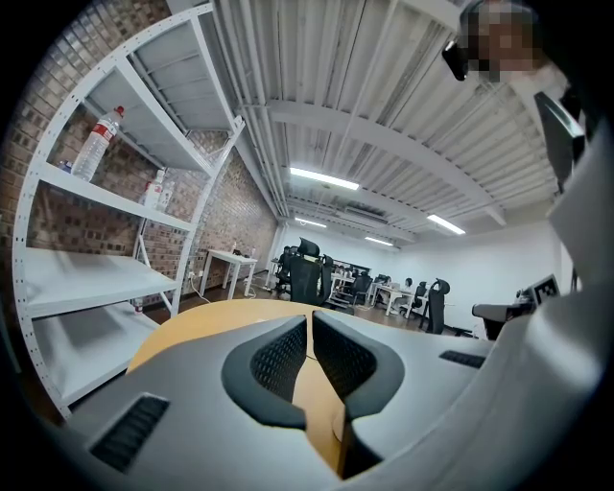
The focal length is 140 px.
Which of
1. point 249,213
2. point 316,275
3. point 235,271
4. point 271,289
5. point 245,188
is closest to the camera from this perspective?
point 316,275

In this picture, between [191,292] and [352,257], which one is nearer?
[191,292]

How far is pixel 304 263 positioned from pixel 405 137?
202.0 centimetres

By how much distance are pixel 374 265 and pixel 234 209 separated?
4.05 meters

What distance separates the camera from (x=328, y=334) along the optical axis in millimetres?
85

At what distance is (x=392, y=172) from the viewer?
218.2 centimetres

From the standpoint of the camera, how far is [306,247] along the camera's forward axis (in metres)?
1.47

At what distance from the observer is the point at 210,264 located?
6.307 ft

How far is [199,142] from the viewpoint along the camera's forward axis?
109.0 cm

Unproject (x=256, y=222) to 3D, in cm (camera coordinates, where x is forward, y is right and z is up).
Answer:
(331.6, -122.0, 52.8)

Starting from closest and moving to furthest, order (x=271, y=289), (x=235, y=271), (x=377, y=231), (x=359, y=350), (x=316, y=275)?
(x=359, y=350)
(x=316, y=275)
(x=235, y=271)
(x=271, y=289)
(x=377, y=231)

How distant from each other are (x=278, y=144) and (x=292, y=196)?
1925mm

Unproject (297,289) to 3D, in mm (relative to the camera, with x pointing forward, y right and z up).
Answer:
(1267, -90, -397)

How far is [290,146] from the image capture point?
2.19 m

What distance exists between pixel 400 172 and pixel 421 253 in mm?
2826

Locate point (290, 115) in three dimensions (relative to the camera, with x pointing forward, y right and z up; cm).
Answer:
(134.5, -20.5, 151.0)

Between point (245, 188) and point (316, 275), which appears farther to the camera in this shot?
point (245, 188)

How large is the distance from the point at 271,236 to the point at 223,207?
2933mm

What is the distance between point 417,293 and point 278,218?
447.5 cm

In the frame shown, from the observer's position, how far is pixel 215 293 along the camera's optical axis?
2.02 metres

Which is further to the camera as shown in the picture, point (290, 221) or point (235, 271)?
point (290, 221)

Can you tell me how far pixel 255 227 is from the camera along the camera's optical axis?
3354 mm

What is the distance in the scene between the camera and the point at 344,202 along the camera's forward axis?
12.338 ft
